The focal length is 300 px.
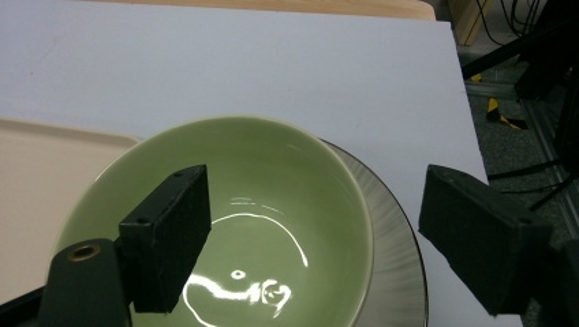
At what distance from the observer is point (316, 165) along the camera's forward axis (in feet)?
0.482

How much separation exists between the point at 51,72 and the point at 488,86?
1.461m

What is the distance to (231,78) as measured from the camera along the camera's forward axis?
28.1cm

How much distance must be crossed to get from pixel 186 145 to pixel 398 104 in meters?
0.179

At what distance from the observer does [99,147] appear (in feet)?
0.761

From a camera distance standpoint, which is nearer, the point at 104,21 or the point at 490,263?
the point at 490,263

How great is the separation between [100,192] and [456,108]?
25.5cm

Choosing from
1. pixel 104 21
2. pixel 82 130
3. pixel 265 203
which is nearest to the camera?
pixel 265 203

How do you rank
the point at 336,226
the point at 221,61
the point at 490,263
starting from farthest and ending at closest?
the point at 221,61
the point at 336,226
the point at 490,263

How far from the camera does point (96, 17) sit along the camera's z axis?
376 millimetres

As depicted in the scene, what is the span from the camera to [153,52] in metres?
0.317

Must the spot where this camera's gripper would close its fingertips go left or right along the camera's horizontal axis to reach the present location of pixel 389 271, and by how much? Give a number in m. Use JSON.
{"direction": "right", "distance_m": 0.044}

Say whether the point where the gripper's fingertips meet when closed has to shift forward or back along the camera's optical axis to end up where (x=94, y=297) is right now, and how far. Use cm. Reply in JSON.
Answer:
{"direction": "back", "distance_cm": 6.3}

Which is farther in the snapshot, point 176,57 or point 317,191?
point 176,57

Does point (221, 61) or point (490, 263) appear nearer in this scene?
point (490, 263)

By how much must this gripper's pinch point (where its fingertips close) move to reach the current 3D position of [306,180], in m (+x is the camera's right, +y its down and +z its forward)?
(0.000, 0.003, 0.045)

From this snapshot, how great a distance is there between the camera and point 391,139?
0.742 ft

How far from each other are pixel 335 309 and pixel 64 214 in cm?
18.4

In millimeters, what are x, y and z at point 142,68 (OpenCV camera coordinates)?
(-148, -96, 299)

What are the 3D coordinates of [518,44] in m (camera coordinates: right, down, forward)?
(0.767, -0.399, 0.986)

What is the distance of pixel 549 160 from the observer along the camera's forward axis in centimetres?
100.7

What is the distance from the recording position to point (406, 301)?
14.4 centimetres

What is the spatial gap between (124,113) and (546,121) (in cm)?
140.8

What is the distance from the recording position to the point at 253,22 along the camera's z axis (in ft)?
1.137

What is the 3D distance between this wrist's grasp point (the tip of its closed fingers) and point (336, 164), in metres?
0.026

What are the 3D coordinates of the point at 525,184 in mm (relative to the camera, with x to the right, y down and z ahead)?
(770, 70, 961)

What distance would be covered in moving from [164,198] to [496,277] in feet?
0.268
